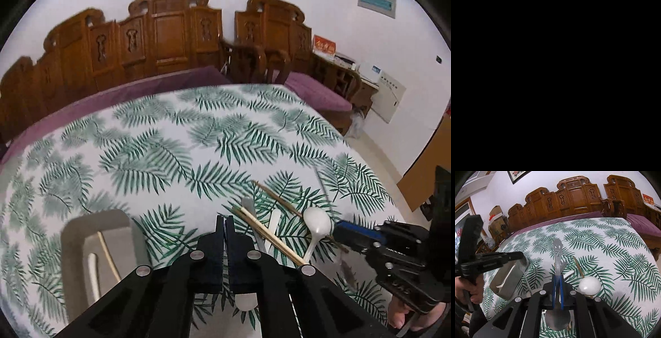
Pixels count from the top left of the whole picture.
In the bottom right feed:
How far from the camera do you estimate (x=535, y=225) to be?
1.324 m

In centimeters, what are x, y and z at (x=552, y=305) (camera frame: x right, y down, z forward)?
(-0.5, 4.7, 6.7)

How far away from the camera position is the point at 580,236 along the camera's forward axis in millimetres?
362

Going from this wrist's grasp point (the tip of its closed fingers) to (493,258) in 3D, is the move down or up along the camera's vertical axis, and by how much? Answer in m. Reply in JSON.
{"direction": "up", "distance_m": 0.035}

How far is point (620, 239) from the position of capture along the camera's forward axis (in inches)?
9.99

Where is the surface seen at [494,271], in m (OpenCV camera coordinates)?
(-0.447, 0.096, 0.427)

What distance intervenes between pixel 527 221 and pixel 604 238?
1593mm

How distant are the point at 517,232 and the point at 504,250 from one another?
106.7 centimetres

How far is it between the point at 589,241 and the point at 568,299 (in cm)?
29.5

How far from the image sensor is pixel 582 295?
0.241 feet

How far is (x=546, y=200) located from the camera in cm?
109.4

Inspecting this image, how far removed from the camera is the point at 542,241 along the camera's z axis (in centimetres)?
45.9

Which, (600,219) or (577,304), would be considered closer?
(577,304)

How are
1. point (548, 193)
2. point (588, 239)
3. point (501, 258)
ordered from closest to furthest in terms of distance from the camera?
point (501, 258), point (588, 239), point (548, 193)

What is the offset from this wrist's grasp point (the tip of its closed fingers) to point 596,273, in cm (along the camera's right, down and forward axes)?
(10.9, 0.8, 7.2)

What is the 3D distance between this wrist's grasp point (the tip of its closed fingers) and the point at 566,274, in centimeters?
10.1

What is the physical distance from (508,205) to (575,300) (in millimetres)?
2287

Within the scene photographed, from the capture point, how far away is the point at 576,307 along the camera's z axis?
5.8 centimetres

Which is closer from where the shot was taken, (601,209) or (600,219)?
(600,219)

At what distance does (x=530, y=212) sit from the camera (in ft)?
4.336

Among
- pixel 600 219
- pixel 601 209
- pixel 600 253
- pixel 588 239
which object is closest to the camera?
pixel 600 253

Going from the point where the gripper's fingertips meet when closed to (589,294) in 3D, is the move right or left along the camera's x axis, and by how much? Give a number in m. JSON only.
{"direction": "right", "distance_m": 0.071}

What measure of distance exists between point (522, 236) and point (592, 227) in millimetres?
629

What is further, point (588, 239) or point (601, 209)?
point (601, 209)

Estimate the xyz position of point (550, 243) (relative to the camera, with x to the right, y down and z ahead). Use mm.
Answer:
(-35, -73, 405)

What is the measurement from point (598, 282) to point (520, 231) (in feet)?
5.660

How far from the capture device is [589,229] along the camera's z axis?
385 millimetres
